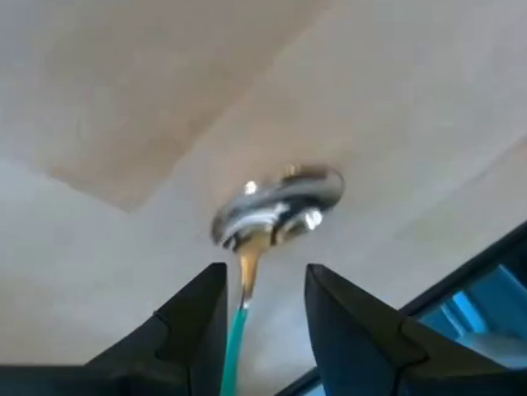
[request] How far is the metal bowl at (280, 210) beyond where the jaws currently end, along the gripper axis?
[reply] roughly 0.050 meters
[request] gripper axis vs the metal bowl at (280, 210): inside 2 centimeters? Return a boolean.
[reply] true
